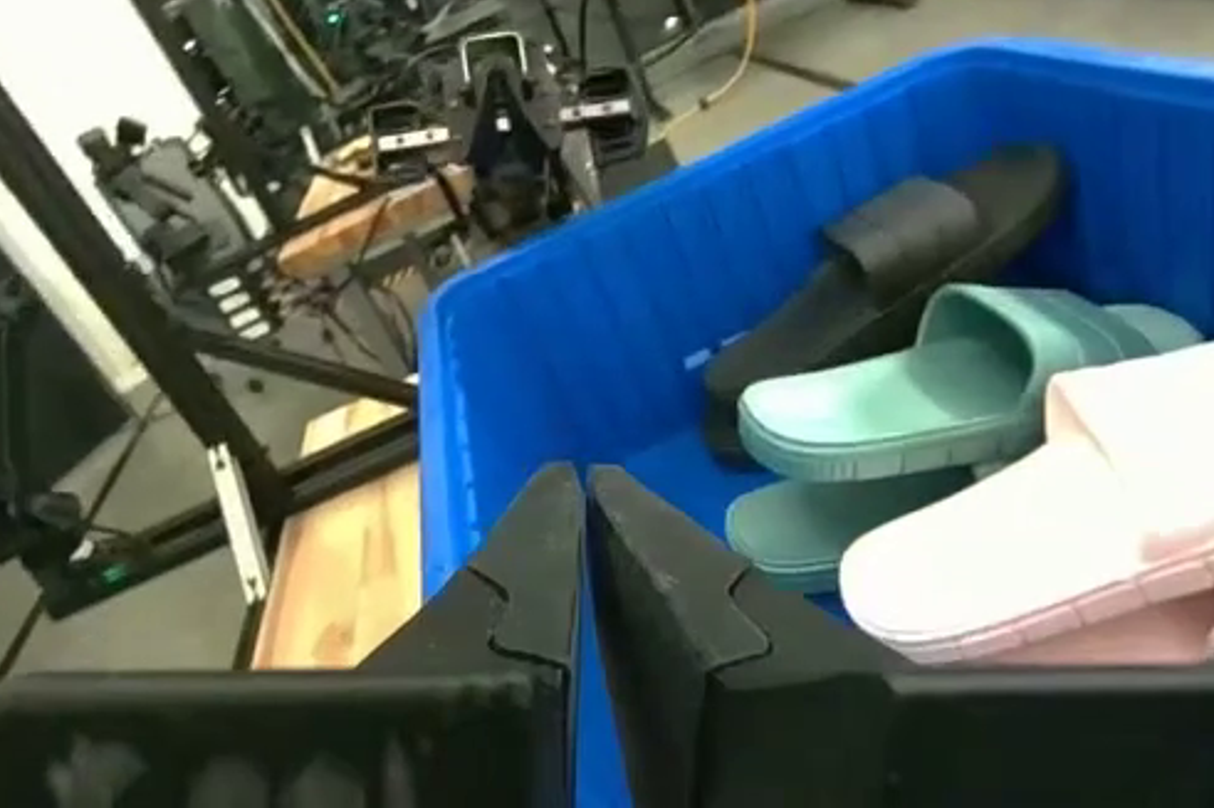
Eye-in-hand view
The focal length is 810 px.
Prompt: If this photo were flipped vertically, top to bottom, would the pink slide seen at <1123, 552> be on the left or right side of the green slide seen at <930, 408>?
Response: Right.

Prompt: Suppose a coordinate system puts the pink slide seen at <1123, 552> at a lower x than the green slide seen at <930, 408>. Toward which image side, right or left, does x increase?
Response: Left.

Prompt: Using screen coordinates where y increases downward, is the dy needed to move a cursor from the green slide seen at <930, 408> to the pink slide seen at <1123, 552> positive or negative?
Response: Positive.

